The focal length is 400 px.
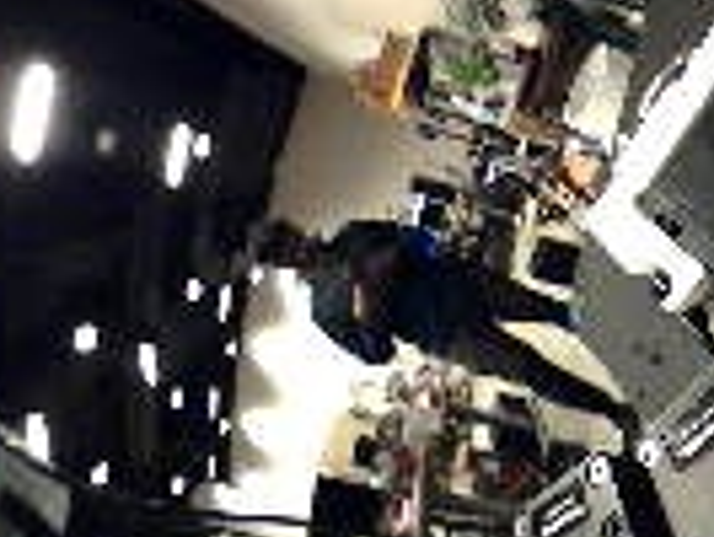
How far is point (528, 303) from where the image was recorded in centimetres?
165.0

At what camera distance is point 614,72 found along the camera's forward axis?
0.893 metres

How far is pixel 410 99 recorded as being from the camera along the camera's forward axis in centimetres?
239.7

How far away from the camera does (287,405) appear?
20.768 ft

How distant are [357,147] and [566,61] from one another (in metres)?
4.959

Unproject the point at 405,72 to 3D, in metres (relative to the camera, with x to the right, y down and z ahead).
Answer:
(0.228, -1.102, 2.214)

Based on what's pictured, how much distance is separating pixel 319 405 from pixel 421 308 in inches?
194.68

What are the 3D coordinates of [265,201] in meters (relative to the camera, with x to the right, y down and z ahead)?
(-1.416, -0.967, 6.598)

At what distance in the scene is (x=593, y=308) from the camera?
0.582 m

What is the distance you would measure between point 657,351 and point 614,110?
0.840 meters

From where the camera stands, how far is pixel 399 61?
243.1 cm

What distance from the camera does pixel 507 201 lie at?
4697 millimetres

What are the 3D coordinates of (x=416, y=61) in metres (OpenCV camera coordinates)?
(0.292, -1.192, 2.237)

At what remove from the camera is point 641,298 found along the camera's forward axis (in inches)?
17.45

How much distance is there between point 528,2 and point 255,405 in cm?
645.0

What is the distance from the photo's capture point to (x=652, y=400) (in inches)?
15.05
